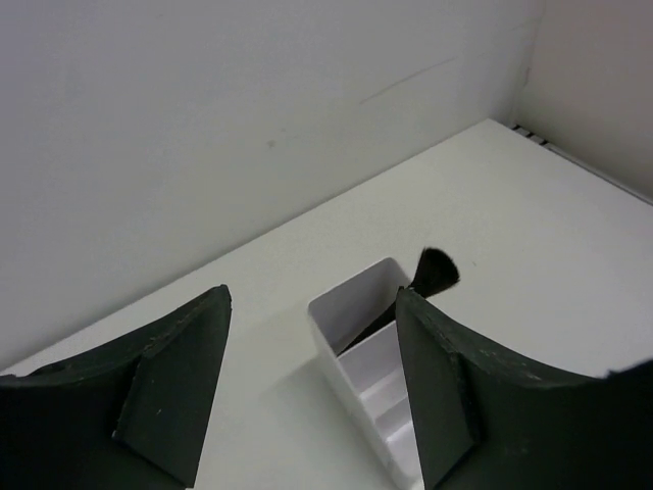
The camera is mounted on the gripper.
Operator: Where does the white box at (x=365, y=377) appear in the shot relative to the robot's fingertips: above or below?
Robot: Below
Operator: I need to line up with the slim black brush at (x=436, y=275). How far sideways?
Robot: Right: 3.7 in
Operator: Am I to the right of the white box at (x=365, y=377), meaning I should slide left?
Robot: No
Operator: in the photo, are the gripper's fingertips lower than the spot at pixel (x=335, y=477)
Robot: No
